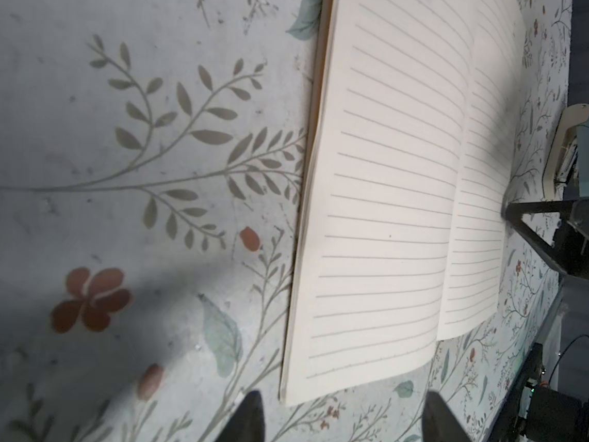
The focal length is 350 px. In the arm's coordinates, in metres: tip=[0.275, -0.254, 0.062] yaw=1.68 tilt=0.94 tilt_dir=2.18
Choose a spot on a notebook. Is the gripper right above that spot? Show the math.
Notebook: at (416, 109)
Where the gripper would land: (243, 357)
Offset right in the picture ≈ 0.096 m
Offset up in the picture ≈ 0.094 m
Picture right, in the arm's axes = (cos(yaw), sin(yaw)) = (cos(1.68), sin(1.68)) = (-0.109, 0.994)
Picture up, in the arm's axes = (-sin(yaw), cos(yaw)) = (-0.994, -0.109)
Move = offset right · picture right + offset up · picture up = 0.096 · (-0.109, 0.994) + 0.094 · (-0.994, -0.109) = (-0.104, 0.085) m
Target = tip + move = (0.275, -0.254) + (-0.104, 0.085) = (0.171, -0.169) m
Length of the move = √((-0.104)² + 0.085²) = 0.134 m
Lined up (within 0.02 m)? 0.134 ≥ 0.02, so no
